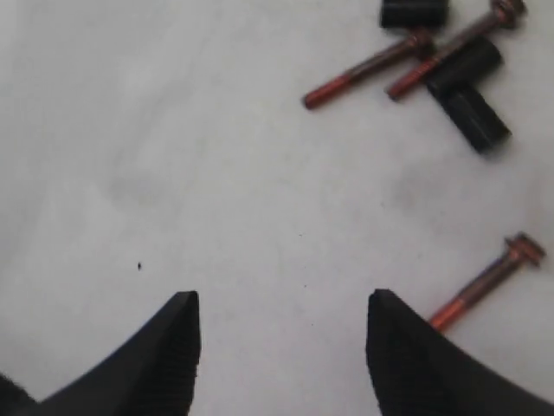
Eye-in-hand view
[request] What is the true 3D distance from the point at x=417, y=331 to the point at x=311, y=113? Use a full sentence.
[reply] A straight line from the point at x=417, y=331 to the point at x=311, y=113 would be 7.1 inches long.
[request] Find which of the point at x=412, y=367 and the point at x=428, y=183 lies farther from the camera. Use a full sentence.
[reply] From the camera's viewpoint, the farther of the point at x=412, y=367 and the point at x=428, y=183 is the point at x=428, y=183.
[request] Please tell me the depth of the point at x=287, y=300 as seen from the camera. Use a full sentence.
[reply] Looking through the camera, the point at x=287, y=300 is about 9.9 inches away.
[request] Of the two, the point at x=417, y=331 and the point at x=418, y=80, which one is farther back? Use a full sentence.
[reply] From the camera's viewpoint, the farther of the point at x=417, y=331 and the point at x=418, y=80 is the point at x=418, y=80.
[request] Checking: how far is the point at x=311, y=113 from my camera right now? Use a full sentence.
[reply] The point at x=311, y=113 has a depth from the camera of 10.0 inches.
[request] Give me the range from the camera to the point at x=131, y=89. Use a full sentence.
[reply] From where the picture was taken, the point at x=131, y=89 is about 11.4 inches away.
